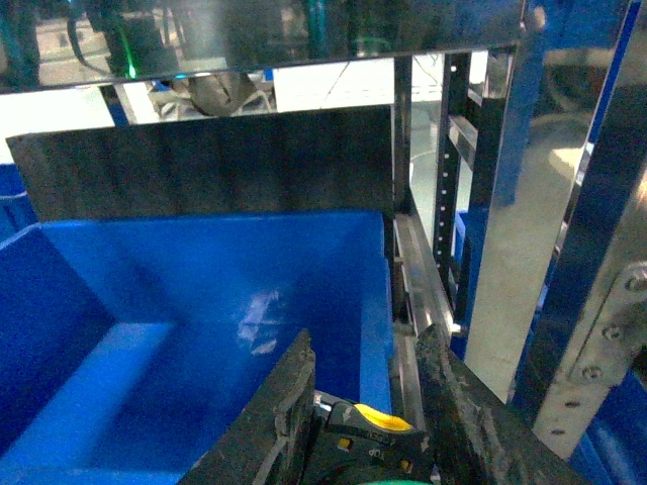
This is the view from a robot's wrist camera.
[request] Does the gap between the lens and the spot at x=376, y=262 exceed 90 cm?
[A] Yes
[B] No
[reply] B
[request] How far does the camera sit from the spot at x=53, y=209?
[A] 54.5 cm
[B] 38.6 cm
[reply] A
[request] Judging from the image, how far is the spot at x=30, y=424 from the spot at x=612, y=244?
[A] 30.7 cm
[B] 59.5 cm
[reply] B
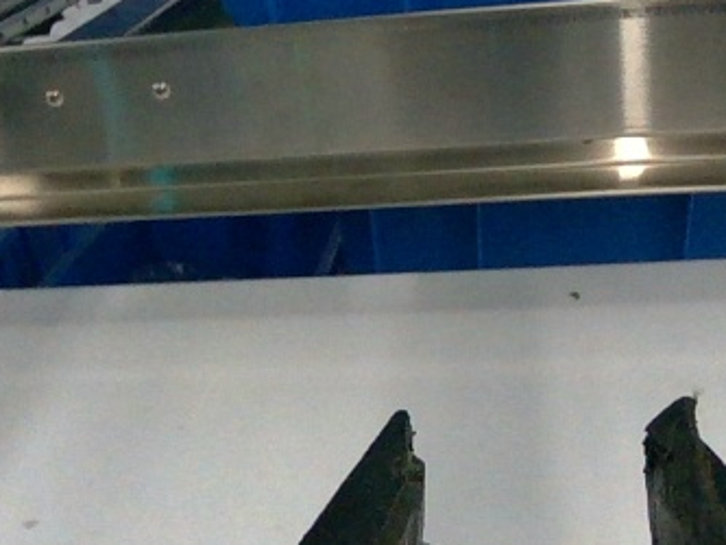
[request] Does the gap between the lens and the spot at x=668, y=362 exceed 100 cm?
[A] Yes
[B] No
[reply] B
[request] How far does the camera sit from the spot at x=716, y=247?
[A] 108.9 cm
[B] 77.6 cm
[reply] B
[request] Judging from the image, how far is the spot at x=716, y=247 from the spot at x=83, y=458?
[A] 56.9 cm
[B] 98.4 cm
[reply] A
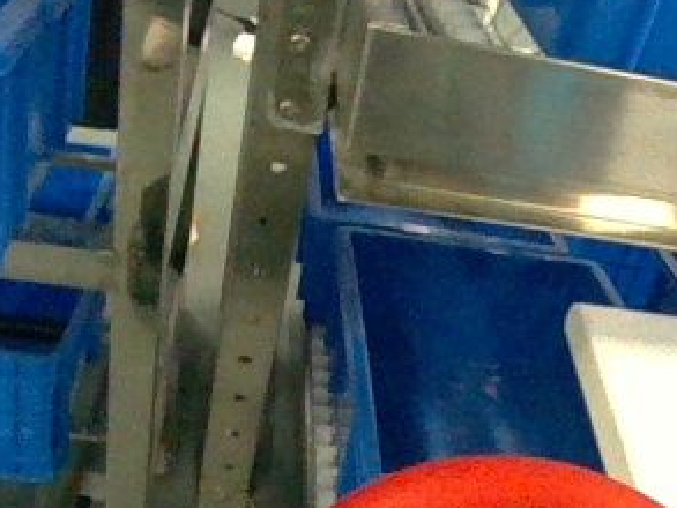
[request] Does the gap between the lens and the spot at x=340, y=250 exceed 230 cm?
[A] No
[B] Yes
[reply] A
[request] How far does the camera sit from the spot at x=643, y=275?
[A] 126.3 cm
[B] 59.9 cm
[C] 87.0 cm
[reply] A
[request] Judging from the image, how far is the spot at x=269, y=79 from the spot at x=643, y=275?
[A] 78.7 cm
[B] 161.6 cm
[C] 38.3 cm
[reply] A
